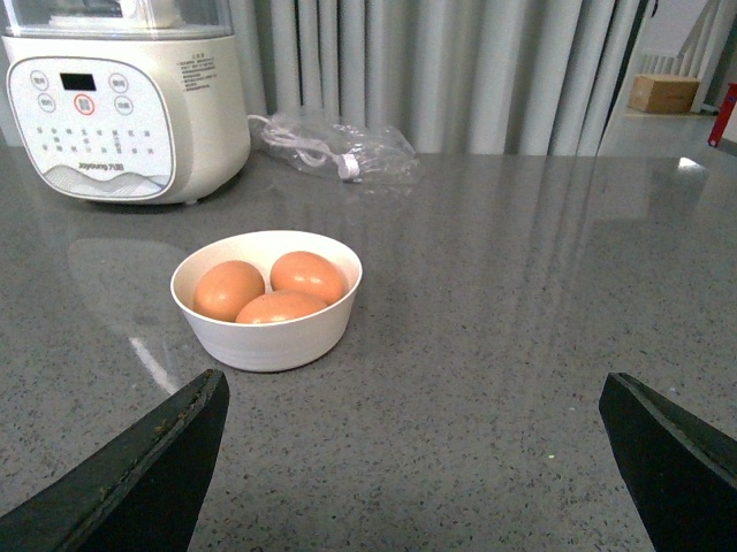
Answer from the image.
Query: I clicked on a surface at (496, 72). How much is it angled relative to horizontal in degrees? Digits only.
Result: 86
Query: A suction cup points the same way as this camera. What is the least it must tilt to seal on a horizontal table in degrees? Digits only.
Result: 60
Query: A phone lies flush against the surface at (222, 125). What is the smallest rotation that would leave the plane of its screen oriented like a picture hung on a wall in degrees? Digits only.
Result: 0
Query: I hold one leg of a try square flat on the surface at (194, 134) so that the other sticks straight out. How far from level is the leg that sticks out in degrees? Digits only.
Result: 0
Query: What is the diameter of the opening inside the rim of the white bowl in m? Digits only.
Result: 0.110
